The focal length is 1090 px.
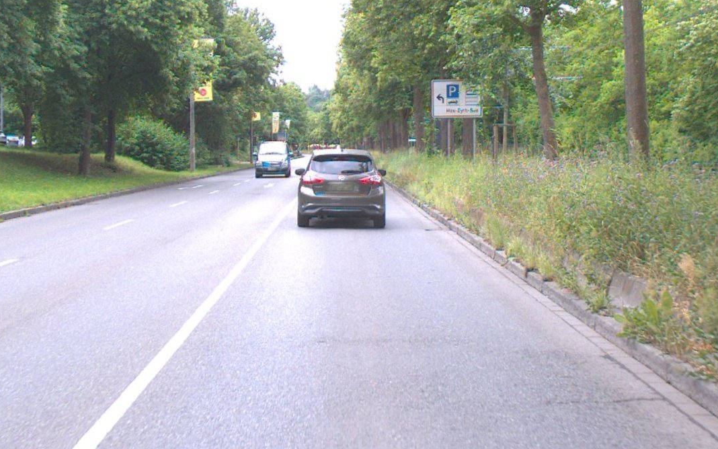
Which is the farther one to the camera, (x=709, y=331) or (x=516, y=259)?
(x=516, y=259)

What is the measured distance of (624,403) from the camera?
6.85m

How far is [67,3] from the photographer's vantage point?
1700 inches

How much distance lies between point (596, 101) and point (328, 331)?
7050cm

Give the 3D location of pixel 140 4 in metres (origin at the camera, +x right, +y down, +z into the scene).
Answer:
(-8.47, -8.13, 41.71)

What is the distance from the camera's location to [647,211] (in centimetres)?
985

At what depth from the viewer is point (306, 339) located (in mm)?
8928

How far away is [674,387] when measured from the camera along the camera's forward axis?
7.29 metres

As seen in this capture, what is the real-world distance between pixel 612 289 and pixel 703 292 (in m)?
2.86

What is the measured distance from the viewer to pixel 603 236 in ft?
36.7

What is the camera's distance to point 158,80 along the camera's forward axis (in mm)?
48371

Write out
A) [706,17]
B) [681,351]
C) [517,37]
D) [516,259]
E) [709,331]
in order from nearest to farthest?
[709,331]
[681,351]
[516,259]
[517,37]
[706,17]

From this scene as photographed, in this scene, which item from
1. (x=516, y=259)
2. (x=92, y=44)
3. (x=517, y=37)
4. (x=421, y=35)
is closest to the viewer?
(x=516, y=259)

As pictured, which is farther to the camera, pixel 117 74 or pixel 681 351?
pixel 117 74

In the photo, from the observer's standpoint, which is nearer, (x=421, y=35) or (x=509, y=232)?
(x=509, y=232)

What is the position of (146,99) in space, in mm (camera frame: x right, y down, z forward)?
(-11383, -6397, 57743)

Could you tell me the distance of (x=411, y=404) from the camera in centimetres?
677

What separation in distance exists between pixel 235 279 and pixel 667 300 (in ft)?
20.1

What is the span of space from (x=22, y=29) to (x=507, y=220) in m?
25.5

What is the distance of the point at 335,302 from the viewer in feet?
36.0

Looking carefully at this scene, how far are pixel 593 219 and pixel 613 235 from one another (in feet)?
1.88

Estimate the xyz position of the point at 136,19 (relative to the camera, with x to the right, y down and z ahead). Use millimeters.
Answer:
(-8693, -7619, 41970)

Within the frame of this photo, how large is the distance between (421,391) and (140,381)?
1.85 m
